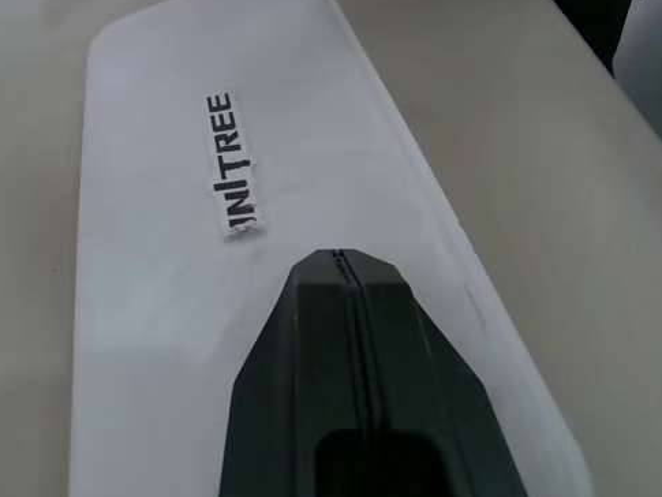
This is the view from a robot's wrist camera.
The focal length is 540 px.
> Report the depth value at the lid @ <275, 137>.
It's roughly 12.4 centimetres from the lens.
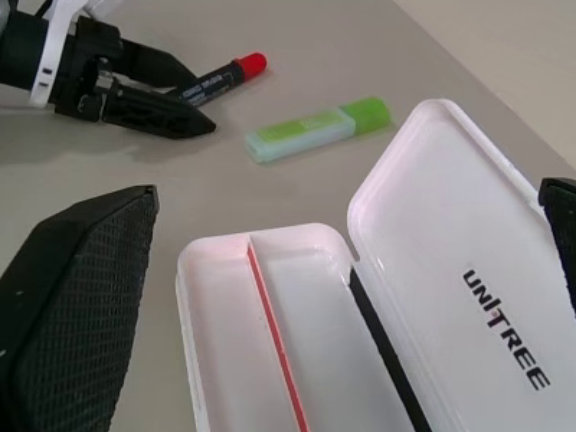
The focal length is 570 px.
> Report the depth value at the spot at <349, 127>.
It's roughly 39.8 centimetres from the lens.
